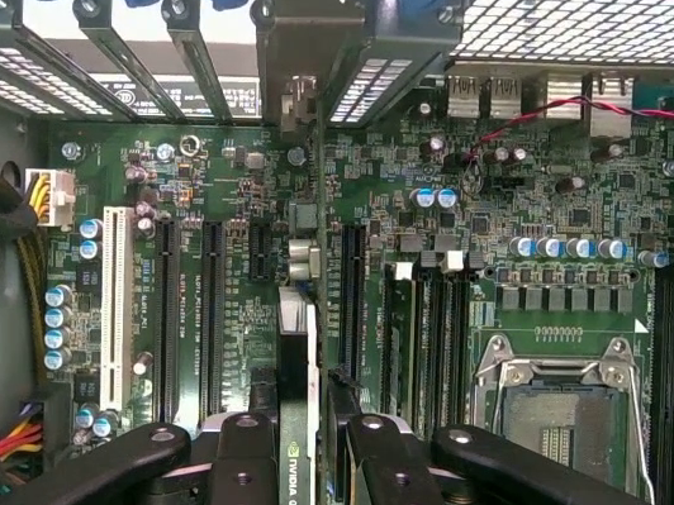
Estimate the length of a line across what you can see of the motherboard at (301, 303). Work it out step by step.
True span ≈ 27.3 cm
Edge pixels: (48, 303), (658, 303)
Span in the image = 658 − 48 = 610 px
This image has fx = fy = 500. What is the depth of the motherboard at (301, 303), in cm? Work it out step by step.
Distance = focal length × true span / span in the image = 500 × 27.3 / 610 = 22.4 cm
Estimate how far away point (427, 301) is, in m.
0.222
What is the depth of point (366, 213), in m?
0.224
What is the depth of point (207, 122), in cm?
22.1
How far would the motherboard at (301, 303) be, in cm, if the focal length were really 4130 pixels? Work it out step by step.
Distance = focal length × true span / span in the image = 4130 × 27.3 / 610 = 184.8 cm
